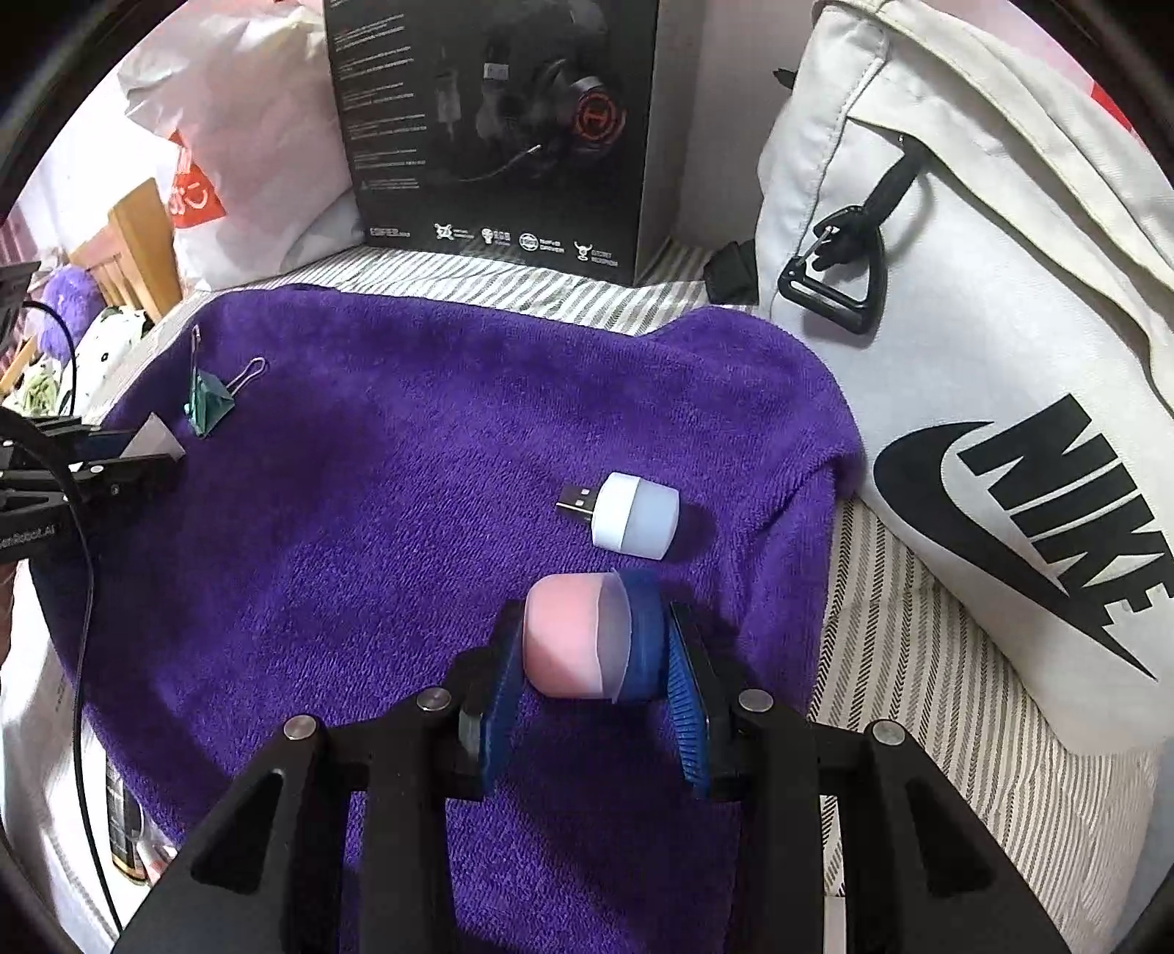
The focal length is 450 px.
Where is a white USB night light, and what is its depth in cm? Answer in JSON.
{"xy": [635, 514], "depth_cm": 12.6}
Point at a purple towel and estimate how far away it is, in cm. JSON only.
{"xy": [367, 514], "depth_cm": 14.5}
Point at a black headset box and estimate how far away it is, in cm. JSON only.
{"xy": [500, 125], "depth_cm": 17.1}
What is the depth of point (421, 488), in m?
0.152
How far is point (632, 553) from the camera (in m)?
0.129
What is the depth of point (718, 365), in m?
0.141
